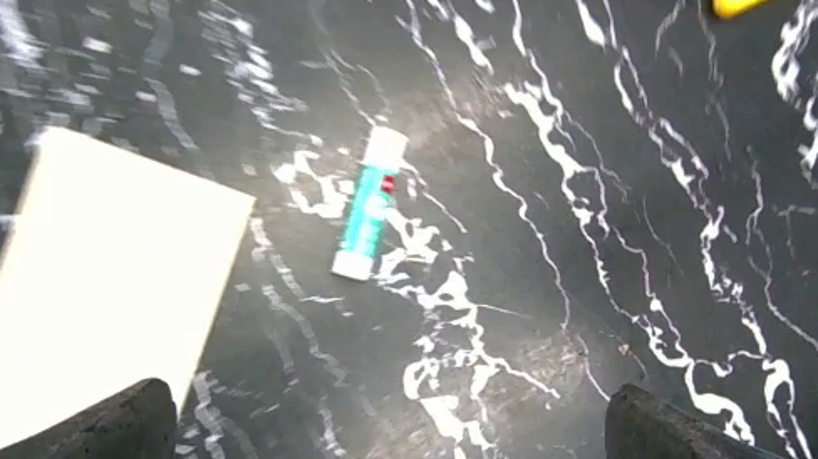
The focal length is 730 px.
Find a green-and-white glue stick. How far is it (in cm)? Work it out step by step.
Pixel: (356, 257)
Endpoints: (350, 276), (392, 130)
Size in the image = √((392 - 350)² + (276 - 130)²) = 152 px
True size ≈ 8.5 cm
Depth = focal length × true size / size in the image = 730 × 8.5 / 152 = 40.8 cm
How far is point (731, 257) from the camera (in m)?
0.43
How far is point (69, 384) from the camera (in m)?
0.38
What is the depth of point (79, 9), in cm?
37.7
